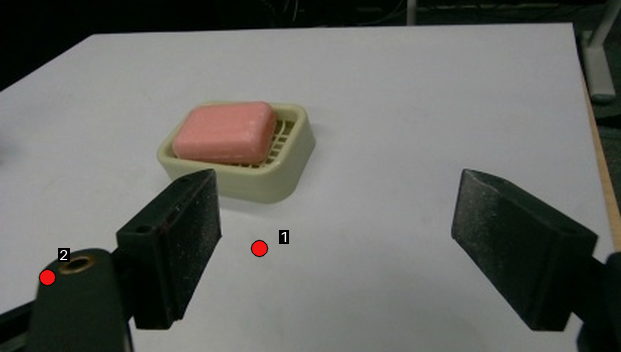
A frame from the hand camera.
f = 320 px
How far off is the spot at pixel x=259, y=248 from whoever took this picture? 22.5 cm
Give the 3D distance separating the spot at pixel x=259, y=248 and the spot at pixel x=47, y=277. 17.2 cm
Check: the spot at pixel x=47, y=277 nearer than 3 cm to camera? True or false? False
